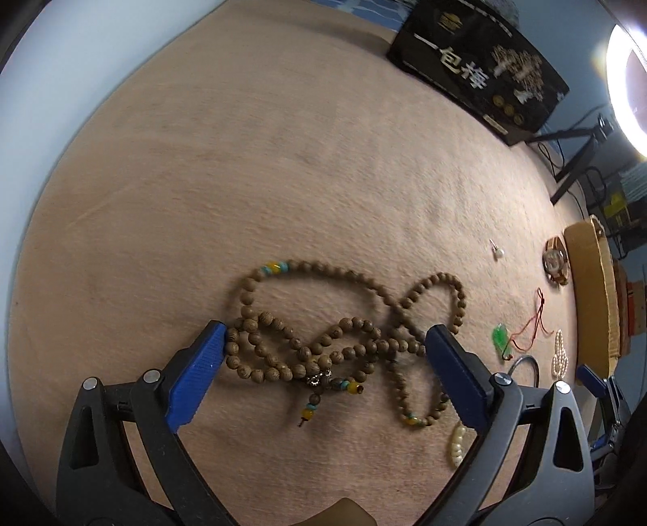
- Work out whether the point at x=445, y=199 or the point at x=499, y=111 is the more distant one.
- the point at x=499, y=111
- Tell me the distance from the viewpoint to the point at x=181, y=244. (in m)
- 0.114m
- Looking at this photo, what's the depth of the point at x=220, y=201? (in m)
- 0.126m
- Need depth of the point at x=506, y=150 from the camera. (in m)
- 0.261m
